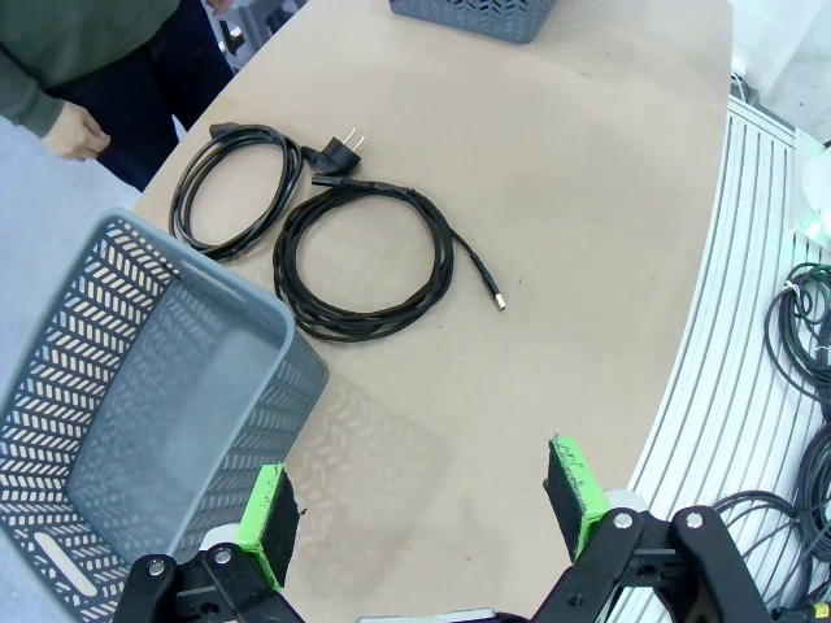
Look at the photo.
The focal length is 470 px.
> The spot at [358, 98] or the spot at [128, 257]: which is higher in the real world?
The spot at [128, 257] is higher.
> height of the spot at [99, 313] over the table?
It's 71 millimetres up.
